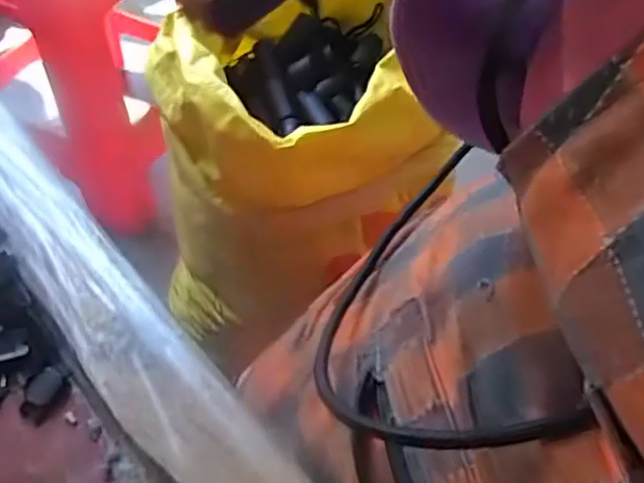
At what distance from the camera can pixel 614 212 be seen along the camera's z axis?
13.2 cm

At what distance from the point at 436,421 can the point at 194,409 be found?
9.4 centimetres

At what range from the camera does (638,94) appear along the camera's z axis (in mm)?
125

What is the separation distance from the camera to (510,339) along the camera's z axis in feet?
0.696

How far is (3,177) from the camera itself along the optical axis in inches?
12.66

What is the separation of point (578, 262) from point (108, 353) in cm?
19.5

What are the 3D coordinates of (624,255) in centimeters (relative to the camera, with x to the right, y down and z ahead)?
(6.1, 0.2, 13.0)

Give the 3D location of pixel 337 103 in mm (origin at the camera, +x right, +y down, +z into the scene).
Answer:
(19, -178, 795)

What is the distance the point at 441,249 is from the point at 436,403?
6.4 centimetres

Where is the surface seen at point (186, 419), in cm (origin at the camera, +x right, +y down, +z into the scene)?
(-5.4, 7.0, 24.9)

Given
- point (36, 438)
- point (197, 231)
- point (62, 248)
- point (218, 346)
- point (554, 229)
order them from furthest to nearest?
point (218, 346), point (197, 231), point (62, 248), point (36, 438), point (554, 229)

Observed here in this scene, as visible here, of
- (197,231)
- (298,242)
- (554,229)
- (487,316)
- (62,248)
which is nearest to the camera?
(554,229)

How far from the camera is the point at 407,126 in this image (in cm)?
55.0

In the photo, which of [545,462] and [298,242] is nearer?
[545,462]

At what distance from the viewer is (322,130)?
0.504 metres

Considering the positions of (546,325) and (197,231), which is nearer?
(546,325)

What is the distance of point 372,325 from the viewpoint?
0.280m

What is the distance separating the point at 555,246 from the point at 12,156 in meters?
0.291

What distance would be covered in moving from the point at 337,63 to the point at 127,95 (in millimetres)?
873

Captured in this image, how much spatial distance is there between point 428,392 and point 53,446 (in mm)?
153

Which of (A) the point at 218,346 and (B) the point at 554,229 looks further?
(A) the point at 218,346

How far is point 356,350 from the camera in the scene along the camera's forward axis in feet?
0.908

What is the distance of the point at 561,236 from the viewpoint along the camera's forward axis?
0.150 m
